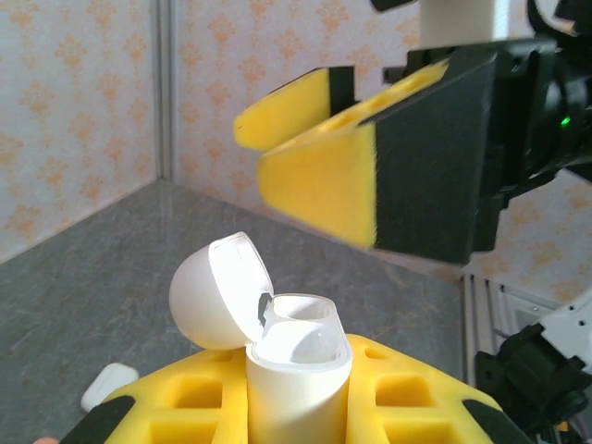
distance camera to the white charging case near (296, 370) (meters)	0.06
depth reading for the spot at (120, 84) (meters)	0.70
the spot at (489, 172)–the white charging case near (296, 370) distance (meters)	0.09
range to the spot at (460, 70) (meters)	0.09
